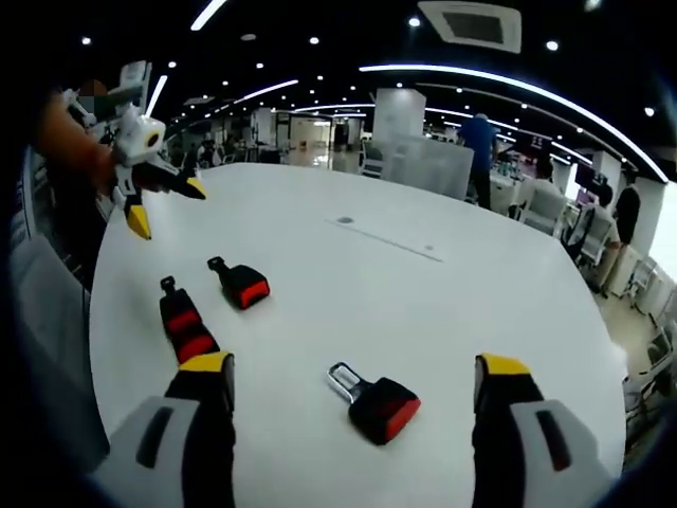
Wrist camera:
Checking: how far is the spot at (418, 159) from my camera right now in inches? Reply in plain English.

It's about 38.7 inches away.

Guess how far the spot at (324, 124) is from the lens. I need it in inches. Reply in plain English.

Estimated at 218.1 inches.

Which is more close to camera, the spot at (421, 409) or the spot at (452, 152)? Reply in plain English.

The closer one is the spot at (421, 409).

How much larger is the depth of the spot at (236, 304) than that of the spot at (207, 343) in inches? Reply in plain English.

That's about 3.2 inches.

